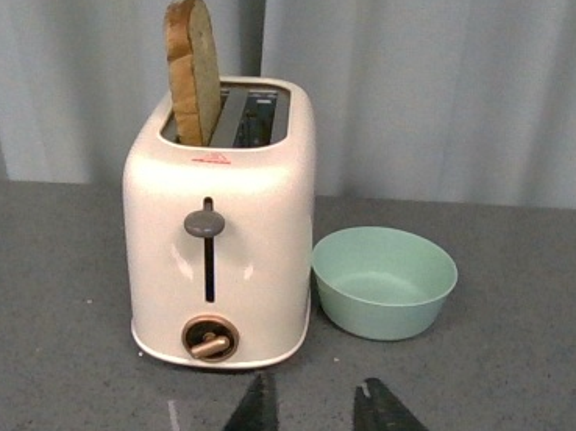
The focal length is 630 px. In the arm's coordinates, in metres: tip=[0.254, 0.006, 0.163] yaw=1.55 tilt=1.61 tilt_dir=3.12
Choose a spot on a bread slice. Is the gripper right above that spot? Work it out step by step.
Bread slice: pixel (195, 81)
Where the gripper would land: below the image
Error right in the image ≈ -0.049 m
Error up in the image ≈ 0.361 m
Image right, in the arm's axes = (cos(yaw), sin(yaw)) = (cos(1.55), sin(1.55)) = (0.021, 1.000)
Image up, in the arm's axes = (-sin(yaw), cos(yaw)) = (-1.000, 0.021)
Move = error right * image right + error up * image up = -0.049 * (0.021, 1.000) + 0.361 * (-1.000, 0.021) = (-0.362, -0.041) m
Target = tip + move = (0.254, 0.006) + (-0.362, -0.041) = (-0.108, -0.035) m
Length of the move = sqrt((-0.362)^2 + (-0.041)^2) = 0.364 m
Lined up (within 0.02 m)? 0.364 >= 0.02, so no
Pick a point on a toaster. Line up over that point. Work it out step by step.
Toaster: pixel (219, 211)
Where the gripper would land: below the image
Error right in the image ≈ -0.028 m
Error up in the image ≈ 0.270 m
Image right, in the arm's axes = (cos(yaw), sin(yaw)) = (cos(1.55), sin(1.55)) = (0.021, 1.000)
Image up, in the arm's axes = (-sin(yaw), cos(yaw)) = (-1.000, 0.021)
Move = error right * image right + error up * image up = -0.028 * (0.021, 1.000) + 0.270 * (-1.000, 0.021) = (-0.271, -0.022) m
Target = tip + move = (0.254, 0.006) + (-0.271, -0.022) = (-0.017, -0.016) m
Length of the move = sqrt((-0.271)^2 + (-0.022)^2) = 0.272 m
Lined up before the move (within 0.02 m)? 0.272 >= 0.02, so no
